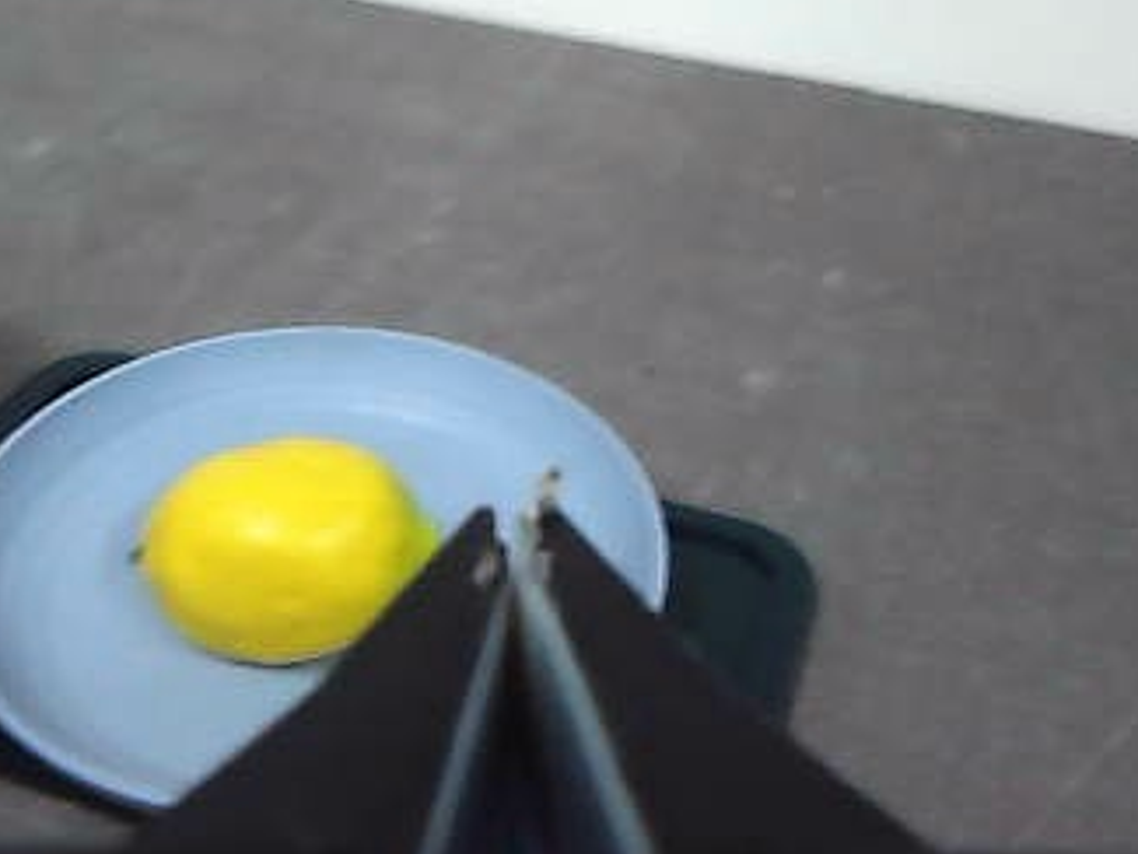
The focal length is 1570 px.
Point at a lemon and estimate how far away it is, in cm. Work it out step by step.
Location: (281, 544)
Opposite edges: (189, 637), (372, 453)
Size in the image = √((372 − 189)² + (637 − 453)²) = 260 px
True size ≈ 6.7 cm
Distance = focal length × true size ÷ size in the image = 1570 × 6.7 ÷ 260 = 40.5 cm
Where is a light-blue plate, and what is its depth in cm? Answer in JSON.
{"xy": [61, 642], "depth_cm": 42.6}
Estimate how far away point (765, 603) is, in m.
0.465
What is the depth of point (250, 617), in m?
0.406
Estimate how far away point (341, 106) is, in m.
0.738
